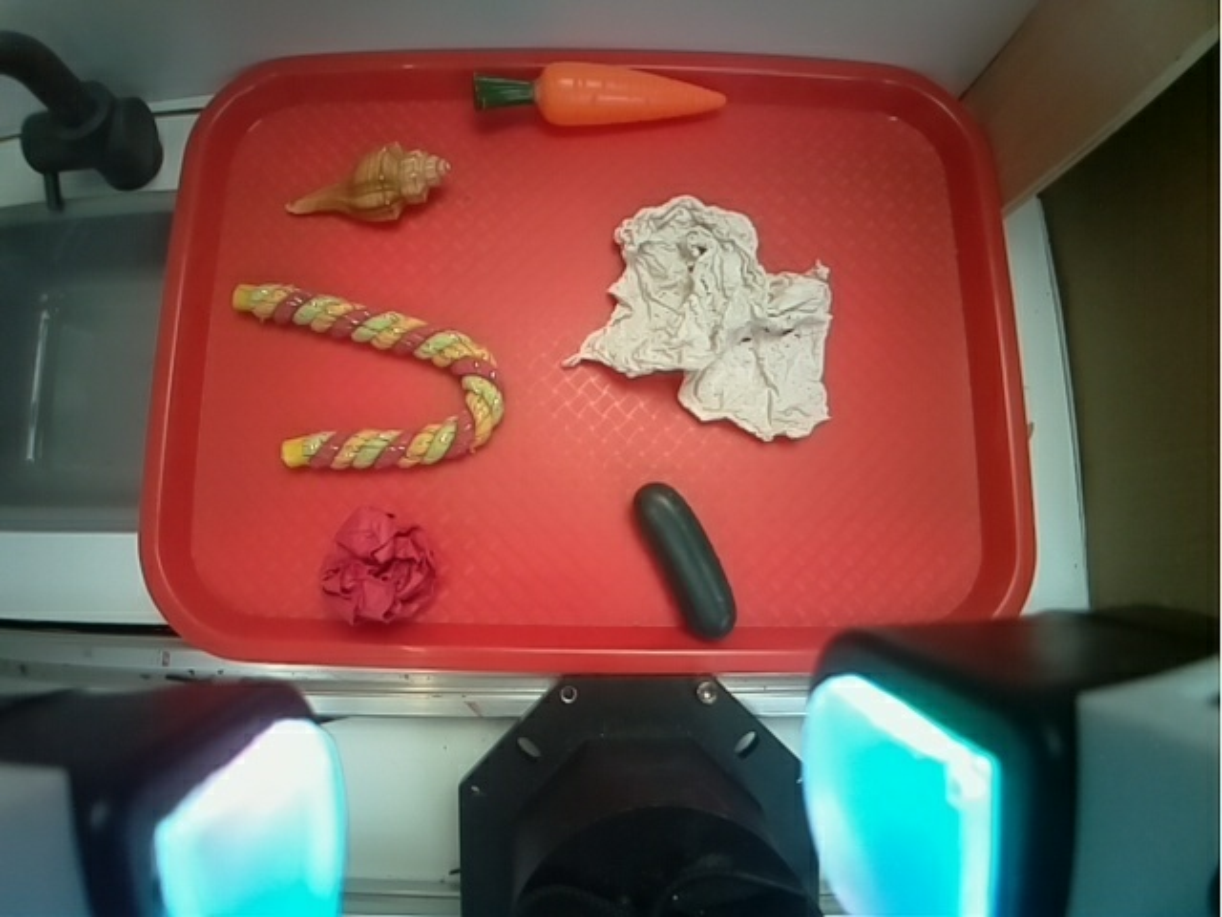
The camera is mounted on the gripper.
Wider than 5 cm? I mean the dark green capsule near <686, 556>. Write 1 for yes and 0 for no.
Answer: 0
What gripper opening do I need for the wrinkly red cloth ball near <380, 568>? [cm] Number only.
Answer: 4.7
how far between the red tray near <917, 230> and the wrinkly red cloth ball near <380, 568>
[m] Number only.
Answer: 0.301
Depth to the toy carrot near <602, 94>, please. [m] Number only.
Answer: 0.298
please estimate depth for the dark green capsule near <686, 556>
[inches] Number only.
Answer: 10.7
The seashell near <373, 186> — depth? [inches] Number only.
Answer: 11.3
